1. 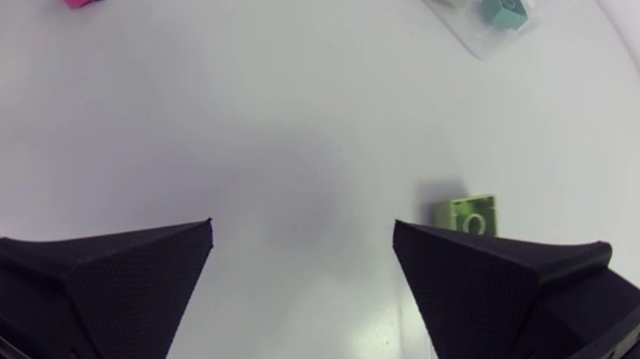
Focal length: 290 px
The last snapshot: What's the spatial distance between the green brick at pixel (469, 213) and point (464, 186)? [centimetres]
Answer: 1.8 centimetres.
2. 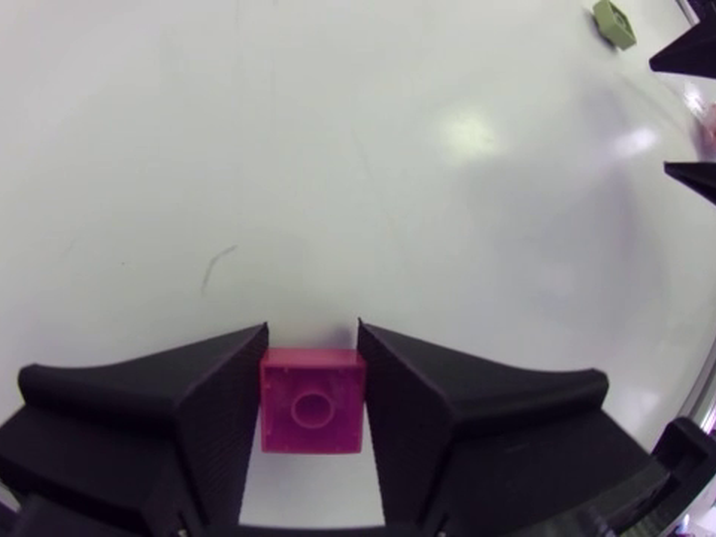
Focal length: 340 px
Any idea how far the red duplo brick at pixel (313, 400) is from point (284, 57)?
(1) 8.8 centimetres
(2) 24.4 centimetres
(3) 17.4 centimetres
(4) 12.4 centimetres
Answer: 4
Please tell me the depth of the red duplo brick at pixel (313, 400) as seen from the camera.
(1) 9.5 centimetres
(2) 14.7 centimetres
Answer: 1
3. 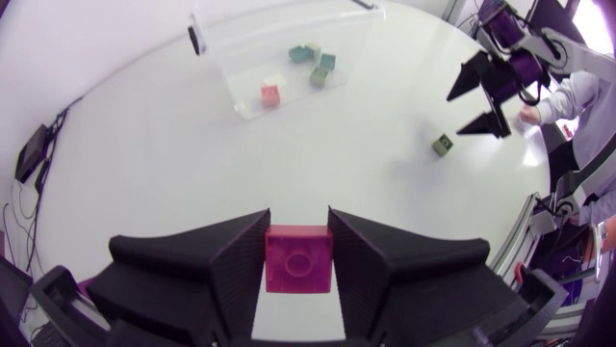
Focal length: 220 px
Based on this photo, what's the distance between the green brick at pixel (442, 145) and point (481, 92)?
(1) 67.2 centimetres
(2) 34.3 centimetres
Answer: 2
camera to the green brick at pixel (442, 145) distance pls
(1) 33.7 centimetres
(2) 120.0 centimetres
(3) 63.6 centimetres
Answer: 1
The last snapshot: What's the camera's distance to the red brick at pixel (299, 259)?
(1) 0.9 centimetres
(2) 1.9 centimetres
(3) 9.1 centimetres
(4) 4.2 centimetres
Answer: 3
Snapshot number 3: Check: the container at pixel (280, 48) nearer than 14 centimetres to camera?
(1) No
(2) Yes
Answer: 1
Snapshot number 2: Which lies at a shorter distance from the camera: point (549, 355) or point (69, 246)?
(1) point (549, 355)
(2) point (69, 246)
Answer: 2
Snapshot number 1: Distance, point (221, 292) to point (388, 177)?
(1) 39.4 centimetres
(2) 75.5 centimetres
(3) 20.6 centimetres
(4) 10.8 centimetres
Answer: 4
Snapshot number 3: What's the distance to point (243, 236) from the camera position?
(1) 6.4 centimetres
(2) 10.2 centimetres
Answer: 1
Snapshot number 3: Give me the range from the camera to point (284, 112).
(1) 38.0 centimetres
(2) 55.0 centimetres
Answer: 1
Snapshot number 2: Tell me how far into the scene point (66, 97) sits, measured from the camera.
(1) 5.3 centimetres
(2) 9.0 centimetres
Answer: 2
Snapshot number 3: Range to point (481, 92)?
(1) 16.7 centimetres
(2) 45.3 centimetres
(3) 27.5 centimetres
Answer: 2
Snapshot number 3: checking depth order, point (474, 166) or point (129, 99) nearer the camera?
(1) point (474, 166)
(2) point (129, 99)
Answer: 1
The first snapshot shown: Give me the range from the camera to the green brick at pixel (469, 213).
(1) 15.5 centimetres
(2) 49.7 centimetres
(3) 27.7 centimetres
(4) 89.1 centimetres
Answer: 1
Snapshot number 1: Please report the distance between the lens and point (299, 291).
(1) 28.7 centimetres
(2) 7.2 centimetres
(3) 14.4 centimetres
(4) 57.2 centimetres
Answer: 3
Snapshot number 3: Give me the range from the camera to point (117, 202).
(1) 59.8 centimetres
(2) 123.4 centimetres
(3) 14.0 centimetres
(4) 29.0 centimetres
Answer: 4
